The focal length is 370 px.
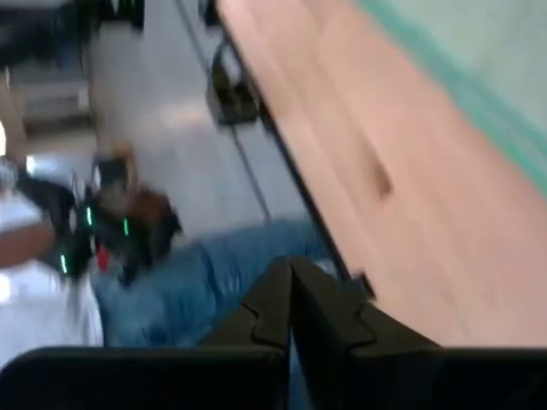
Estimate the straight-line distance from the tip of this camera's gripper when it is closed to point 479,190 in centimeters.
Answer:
14.7

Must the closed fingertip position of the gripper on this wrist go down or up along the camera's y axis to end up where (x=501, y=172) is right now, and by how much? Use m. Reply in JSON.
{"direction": "up", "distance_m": 0.035}

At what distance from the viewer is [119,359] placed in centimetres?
3.4

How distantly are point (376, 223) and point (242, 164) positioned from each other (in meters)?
2.16

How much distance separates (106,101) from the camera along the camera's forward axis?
16.514 feet

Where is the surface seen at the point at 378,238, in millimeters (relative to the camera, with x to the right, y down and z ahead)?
(79, 25, 284)

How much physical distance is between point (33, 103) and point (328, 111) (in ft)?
19.95

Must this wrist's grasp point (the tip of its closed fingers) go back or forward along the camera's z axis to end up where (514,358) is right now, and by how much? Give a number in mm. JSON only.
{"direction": "back", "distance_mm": 74}

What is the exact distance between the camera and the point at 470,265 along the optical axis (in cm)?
22.2

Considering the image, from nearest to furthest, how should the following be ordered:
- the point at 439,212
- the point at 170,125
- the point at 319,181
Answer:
the point at 439,212, the point at 319,181, the point at 170,125

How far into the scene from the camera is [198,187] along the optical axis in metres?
3.32

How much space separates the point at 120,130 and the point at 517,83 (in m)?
5.88

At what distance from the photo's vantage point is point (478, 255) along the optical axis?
21.6 centimetres

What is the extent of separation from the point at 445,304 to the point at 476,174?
89 millimetres

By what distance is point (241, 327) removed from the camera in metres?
0.06

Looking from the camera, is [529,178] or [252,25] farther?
[252,25]

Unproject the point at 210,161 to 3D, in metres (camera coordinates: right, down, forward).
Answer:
(-0.511, -0.352, 2.944)

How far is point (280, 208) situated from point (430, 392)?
6.731 feet

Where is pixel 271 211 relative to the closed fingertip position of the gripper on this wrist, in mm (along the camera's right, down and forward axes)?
(-18, 18, 2086)

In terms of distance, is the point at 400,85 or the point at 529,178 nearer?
the point at 529,178

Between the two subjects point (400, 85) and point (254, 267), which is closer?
point (400, 85)

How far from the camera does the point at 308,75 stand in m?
0.31

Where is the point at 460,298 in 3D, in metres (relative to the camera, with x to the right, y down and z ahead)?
(0.114, 0.058, 0.232)

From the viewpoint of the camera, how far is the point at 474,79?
0.636 feet

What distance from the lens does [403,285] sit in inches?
10.71

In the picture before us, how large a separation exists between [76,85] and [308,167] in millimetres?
5954

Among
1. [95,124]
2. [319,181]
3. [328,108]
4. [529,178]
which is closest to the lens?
[529,178]
